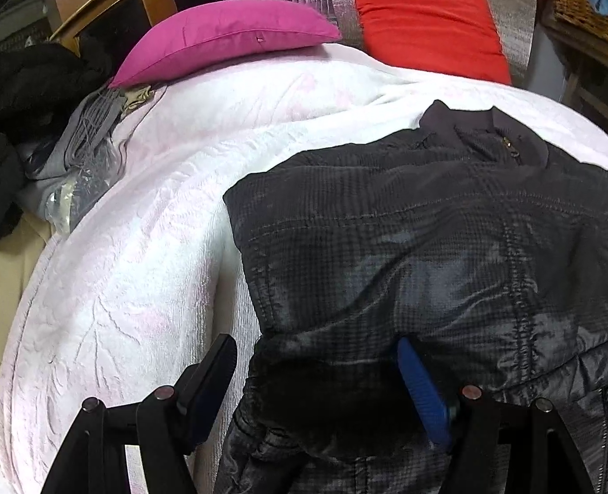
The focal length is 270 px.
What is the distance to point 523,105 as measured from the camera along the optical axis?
0.347 metres

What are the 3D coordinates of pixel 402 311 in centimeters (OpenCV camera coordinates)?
(4.7, 3.0, 12.3)

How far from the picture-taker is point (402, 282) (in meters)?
0.126

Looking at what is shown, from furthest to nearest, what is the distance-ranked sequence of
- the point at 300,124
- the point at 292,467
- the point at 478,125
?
the point at 300,124, the point at 478,125, the point at 292,467

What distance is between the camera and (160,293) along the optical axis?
0.204 metres

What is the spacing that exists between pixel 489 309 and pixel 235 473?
15.2 centimetres

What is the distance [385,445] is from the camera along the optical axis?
0.326ft

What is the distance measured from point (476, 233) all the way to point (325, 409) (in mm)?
118

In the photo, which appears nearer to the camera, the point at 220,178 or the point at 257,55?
the point at 220,178

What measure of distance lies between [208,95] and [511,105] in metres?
0.535

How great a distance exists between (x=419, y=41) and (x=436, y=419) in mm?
726

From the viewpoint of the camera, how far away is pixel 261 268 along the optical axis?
149 millimetres

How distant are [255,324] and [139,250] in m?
0.157

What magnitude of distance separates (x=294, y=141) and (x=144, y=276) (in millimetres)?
228

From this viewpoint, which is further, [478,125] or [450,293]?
[478,125]

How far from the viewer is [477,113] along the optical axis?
11.19 inches

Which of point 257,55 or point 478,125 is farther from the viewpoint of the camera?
point 257,55

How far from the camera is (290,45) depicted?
1.138 feet

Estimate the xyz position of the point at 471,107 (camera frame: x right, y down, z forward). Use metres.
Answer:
(0.263, -0.231, 0.335)

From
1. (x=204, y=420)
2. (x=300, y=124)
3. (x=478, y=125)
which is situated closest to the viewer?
(x=204, y=420)

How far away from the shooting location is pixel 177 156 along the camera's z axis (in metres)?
0.376

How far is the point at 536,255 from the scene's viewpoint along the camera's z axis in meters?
0.109

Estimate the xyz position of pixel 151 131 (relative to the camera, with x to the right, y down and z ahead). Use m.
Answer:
(-0.275, -0.212, 0.405)
